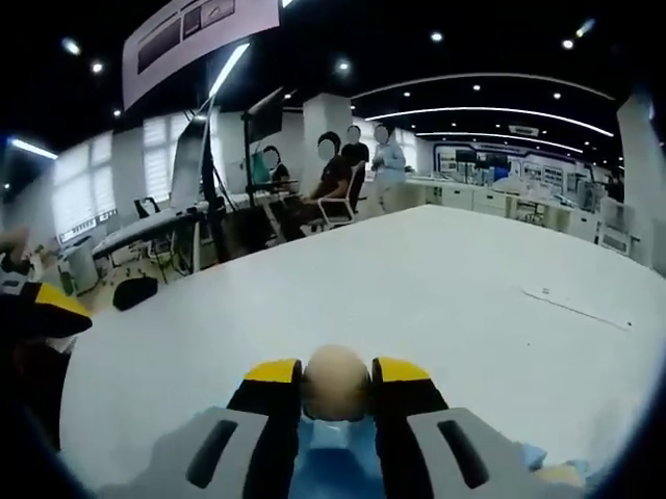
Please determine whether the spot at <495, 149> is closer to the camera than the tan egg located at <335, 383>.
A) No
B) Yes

A

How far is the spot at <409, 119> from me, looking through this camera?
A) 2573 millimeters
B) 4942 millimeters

B

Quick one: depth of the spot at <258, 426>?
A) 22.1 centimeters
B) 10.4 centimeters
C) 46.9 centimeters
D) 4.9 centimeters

D

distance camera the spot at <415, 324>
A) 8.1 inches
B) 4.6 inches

A

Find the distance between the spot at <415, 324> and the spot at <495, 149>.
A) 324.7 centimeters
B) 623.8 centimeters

B

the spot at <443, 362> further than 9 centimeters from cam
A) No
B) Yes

B

